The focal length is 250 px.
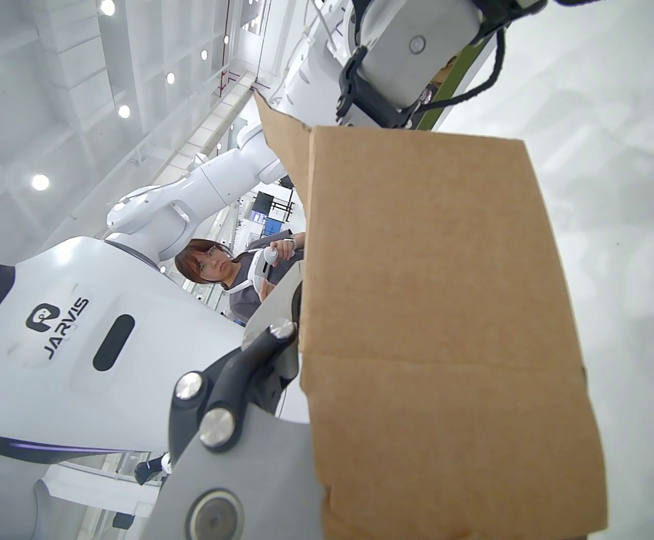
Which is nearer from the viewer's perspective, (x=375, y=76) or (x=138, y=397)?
(x=375, y=76)

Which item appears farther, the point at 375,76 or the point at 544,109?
the point at 544,109

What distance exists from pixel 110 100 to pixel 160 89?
1208mm

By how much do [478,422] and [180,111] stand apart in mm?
7071

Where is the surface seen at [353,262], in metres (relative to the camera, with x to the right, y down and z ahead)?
(0.009, 0.001, 0.063)

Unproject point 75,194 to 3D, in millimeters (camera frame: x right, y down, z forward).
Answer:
(-4014, -1090, 3796)

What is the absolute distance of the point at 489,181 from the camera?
2.90 inches

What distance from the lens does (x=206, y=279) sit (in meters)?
0.977

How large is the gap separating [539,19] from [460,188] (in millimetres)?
489

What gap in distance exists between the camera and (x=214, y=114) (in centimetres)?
597.0

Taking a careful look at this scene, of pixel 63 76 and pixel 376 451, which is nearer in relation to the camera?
pixel 376 451

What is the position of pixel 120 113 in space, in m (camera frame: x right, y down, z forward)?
(-3.481, -2.581, 4.038)

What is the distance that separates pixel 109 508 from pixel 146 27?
797.3 cm

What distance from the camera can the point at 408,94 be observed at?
0.437 feet

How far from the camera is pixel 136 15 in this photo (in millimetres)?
3525

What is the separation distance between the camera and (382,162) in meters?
0.077

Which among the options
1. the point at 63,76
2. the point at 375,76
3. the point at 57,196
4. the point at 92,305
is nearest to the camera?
the point at 375,76

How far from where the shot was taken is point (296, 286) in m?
0.102

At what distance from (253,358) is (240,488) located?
31 millimetres

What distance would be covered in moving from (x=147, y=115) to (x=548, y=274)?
651.9 centimetres

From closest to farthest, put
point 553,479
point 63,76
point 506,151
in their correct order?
point 553,479 < point 506,151 < point 63,76

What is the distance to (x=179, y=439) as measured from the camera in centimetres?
6.0

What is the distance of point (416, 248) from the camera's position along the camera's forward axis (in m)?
0.064
